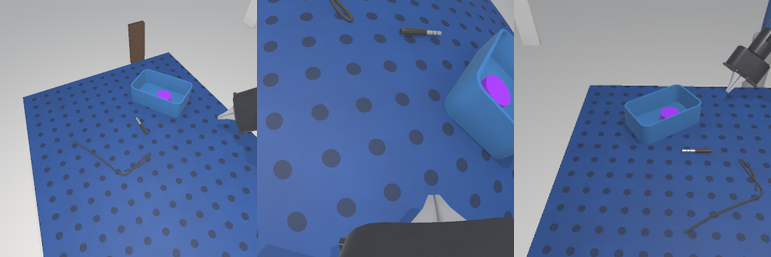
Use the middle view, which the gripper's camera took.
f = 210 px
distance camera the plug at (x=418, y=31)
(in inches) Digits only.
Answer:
10.3
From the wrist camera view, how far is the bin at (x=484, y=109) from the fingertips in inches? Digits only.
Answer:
4.2
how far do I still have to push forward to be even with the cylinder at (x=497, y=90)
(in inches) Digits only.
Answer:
5.1
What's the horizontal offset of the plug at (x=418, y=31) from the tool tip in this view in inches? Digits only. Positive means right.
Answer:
-0.5
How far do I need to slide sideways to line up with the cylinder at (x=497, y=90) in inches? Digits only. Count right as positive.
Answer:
+3.6
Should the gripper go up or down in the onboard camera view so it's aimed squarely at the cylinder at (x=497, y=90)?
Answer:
up
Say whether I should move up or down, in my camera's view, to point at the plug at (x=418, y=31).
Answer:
up
